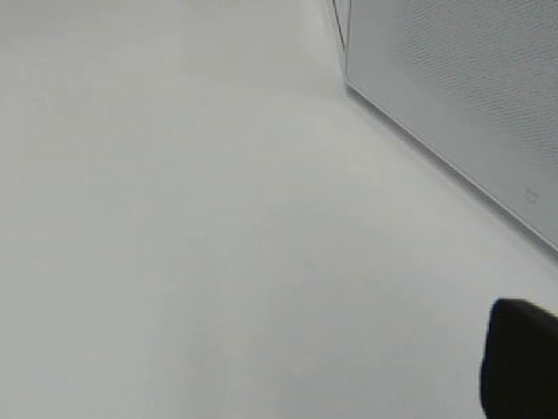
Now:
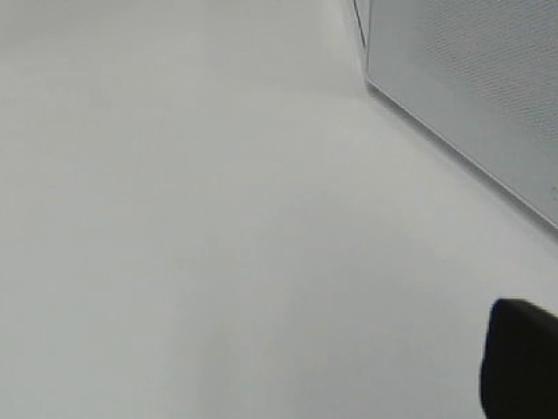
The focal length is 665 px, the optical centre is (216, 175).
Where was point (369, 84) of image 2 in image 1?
[348, 86]
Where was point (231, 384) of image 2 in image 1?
[211, 386]
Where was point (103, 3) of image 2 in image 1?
[84, 2]
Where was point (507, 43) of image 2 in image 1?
[485, 46]
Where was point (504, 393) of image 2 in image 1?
on the gripper
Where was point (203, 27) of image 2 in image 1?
[184, 28]
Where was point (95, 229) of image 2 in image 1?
[74, 230]
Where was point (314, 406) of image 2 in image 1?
[293, 407]
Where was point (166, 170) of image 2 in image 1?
[147, 171]
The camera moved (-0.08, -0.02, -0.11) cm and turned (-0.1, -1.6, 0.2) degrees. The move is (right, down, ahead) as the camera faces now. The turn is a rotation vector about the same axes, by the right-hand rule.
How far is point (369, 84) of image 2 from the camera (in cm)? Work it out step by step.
Same point in image 1: (348, 86)
Lens distortion: small
Corrected for the turn = (348, 86) rotated by (0.1, 1.6, -0.2) degrees = (367, 84)
Shift in x = 367 - 369 = -2 px, too small to triangulate
Depth ≈ 53.3 cm
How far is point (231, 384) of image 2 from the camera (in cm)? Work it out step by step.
Same point in image 1: (211, 386)
Lens distortion: small
Corrected for the turn = (211, 386) rotated by (0.1, 1.6, -0.2) degrees = (230, 385)
Shift in x = 230 - 231 = -1 px, too small to triangulate
Depth ≈ 37.7 cm
